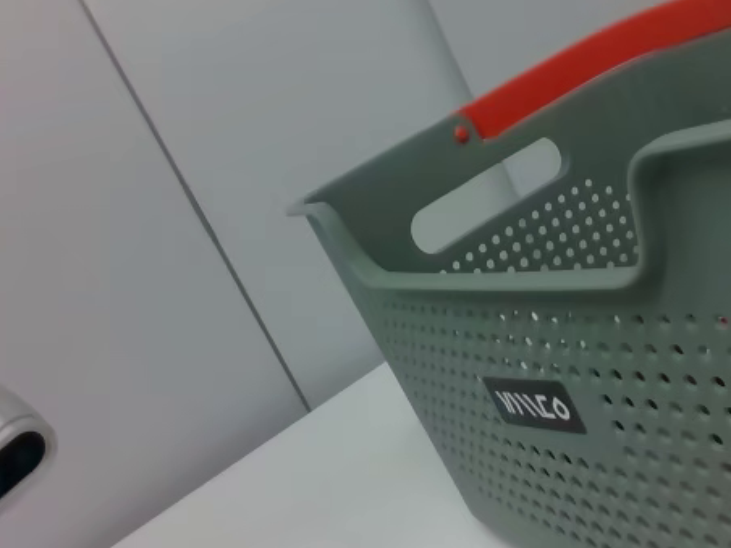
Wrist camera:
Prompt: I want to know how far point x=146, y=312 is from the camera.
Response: 32.4in or so.

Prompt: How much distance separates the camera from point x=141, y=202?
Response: Around 32.1in.

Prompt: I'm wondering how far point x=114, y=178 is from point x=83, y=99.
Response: Estimated: 2.6in.

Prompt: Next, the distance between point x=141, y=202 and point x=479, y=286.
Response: I'd say 20.6in.

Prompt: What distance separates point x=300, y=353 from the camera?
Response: Roughly 34.5in from the viewpoint.

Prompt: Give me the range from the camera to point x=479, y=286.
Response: That's 13.6in.

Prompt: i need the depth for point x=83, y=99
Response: Looks like 31.3in.

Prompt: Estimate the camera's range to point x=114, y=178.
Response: Point x=114, y=178 sits about 31.7in away.

